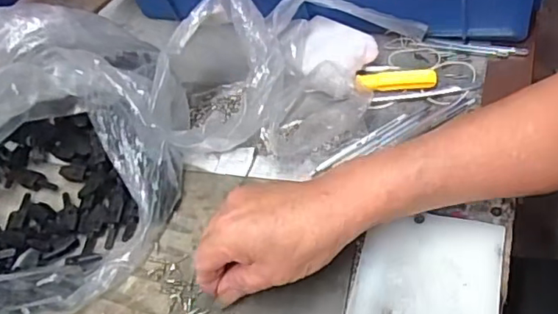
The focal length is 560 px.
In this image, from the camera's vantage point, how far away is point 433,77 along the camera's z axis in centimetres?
45.7

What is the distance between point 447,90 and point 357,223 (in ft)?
0.578

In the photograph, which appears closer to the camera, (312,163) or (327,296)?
(327,296)

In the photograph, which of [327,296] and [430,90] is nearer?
[327,296]

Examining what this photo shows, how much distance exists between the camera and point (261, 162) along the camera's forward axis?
462 mm

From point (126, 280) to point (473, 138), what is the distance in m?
0.260

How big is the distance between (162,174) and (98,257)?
0.072m

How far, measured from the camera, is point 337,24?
1.626 ft

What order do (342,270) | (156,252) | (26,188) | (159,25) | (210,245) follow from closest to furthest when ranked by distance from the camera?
(210,245) < (342,270) < (156,252) < (26,188) < (159,25)

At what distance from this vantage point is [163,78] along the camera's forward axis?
0.442 m

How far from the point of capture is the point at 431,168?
32.9 cm

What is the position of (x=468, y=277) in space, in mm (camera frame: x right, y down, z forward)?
(121, 77, 348)

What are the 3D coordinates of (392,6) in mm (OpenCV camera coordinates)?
(99, -130, 467)

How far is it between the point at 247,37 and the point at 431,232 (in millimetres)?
206

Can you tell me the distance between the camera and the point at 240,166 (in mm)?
469

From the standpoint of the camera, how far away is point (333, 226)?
0.336 metres

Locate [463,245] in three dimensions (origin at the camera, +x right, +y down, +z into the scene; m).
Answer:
(0.122, 0.059, 0.359)

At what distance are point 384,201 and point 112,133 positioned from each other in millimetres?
222

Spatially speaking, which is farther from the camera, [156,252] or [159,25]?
[159,25]

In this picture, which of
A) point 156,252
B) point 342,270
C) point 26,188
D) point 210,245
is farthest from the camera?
point 26,188

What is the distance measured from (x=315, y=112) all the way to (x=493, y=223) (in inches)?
6.84

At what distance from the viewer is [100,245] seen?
44.9 centimetres

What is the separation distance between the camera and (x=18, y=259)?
435mm
